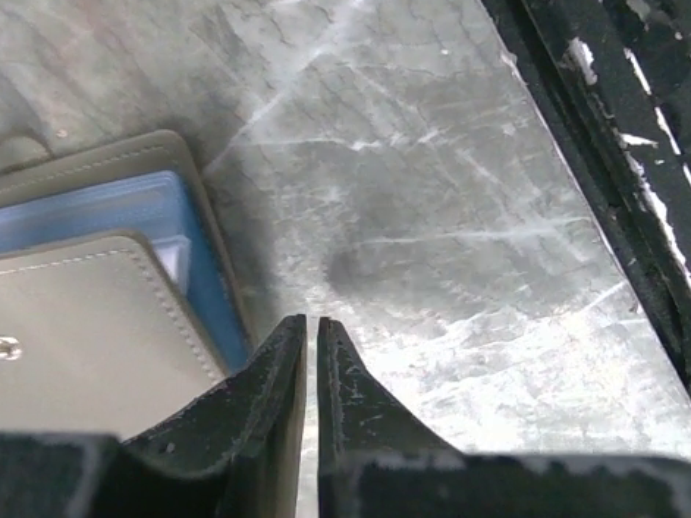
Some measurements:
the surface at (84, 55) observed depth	0.16 m.
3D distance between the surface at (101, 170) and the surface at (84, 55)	0.03 m.
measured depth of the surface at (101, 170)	0.16 m.
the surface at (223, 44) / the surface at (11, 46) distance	0.06 m.
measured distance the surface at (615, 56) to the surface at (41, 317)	0.14 m.
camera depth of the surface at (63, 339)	0.15 m.
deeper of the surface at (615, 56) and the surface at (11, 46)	The surface at (11, 46).
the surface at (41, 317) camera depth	0.15 m.
